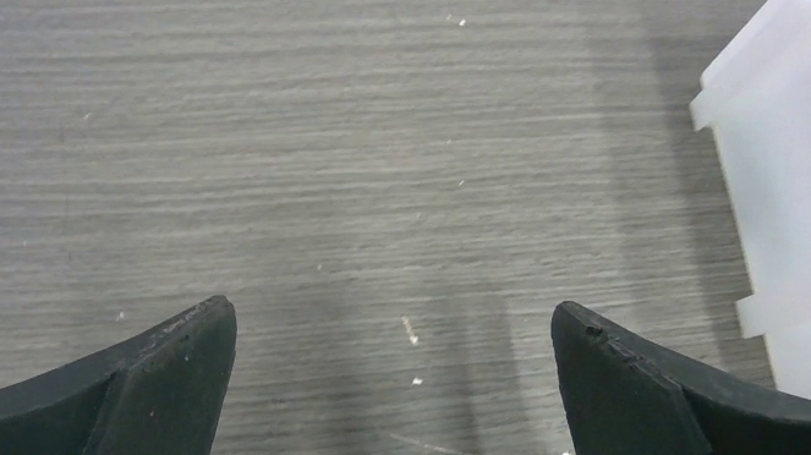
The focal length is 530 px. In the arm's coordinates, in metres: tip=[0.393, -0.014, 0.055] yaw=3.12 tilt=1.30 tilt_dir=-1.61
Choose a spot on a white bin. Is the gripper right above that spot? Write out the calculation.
White bin: pixel (807, 104)
Spot straight below the gripper: (388, 344)
Error right in the image ≈ 0.133 m
Error up in the image ≈ 0.066 m
Image right, in the arm's axes = (cos(yaw), sin(yaw)) = (cos(3.12), sin(3.12)) = (-1.000, 0.022)
Image up, in the arm's axes = (-sin(yaw), cos(yaw)) = (-0.022, -1.000)
Move = error right · image right + error up · image up = 0.133 · (-1.000, 0.022) + 0.066 · (-0.022, -1.000) = (-0.134, -0.063) m
Target = tip + move = (0.393, -0.014) + (-0.134, -0.063) = (0.259, -0.077) m
Distance to move = √((-0.134)² + (-0.063)²) = 0.148 m
Lined up (within 0.02 m)? 0.148 ≥ 0.02, so no
